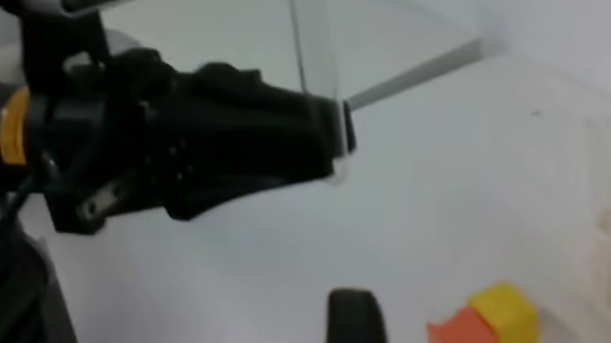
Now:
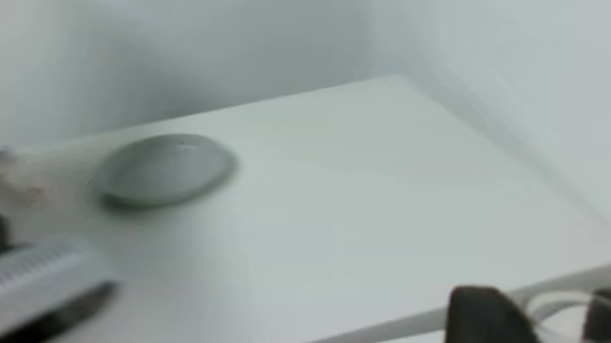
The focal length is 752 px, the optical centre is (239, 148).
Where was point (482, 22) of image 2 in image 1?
out of view
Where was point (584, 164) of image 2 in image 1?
out of view
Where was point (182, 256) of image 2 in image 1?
hidden
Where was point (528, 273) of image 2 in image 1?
[400, 63]
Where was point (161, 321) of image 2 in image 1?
hidden
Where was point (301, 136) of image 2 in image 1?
[201, 12]
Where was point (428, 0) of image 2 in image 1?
out of view
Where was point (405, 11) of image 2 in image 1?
out of view
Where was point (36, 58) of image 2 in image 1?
out of view
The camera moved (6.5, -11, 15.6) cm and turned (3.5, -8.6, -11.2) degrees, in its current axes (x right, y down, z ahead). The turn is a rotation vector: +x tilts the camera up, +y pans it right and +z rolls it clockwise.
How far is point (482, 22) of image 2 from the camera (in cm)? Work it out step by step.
Match in image 1: out of view, so can't triangulate
Estimated depth ≈ 91.2 cm
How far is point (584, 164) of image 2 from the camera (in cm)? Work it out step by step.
Match in image 1: out of view, so can't triangulate
Estimated depth ≈ 78.2 cm
